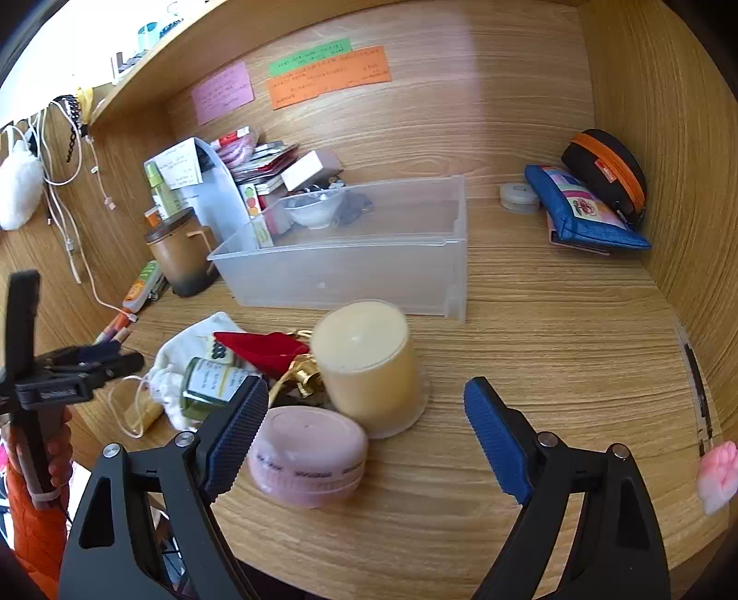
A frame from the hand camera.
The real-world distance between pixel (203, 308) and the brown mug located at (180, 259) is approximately 79 millimetres.
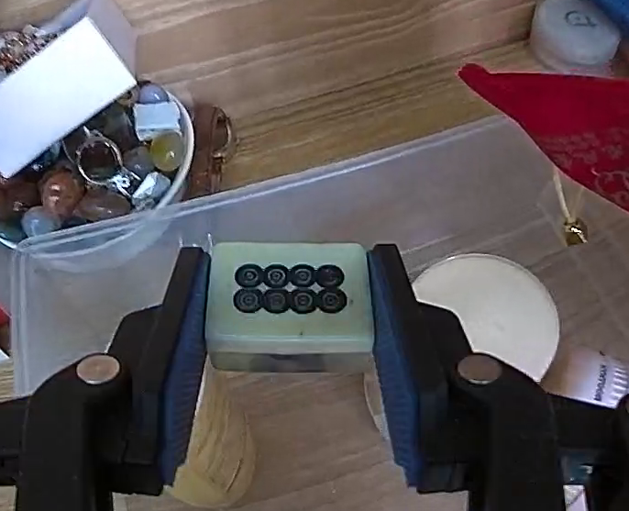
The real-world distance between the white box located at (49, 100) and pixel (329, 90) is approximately 185 millimetres.
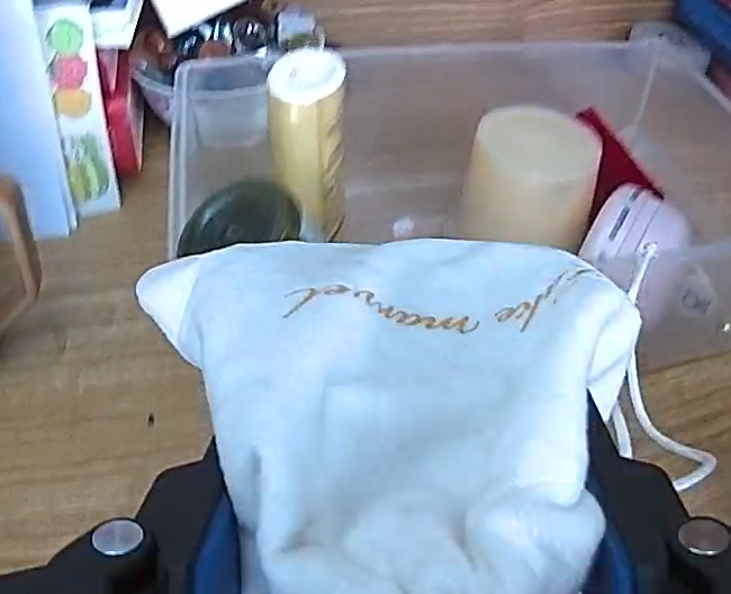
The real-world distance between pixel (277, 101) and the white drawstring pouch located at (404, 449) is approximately 157 millimetres.
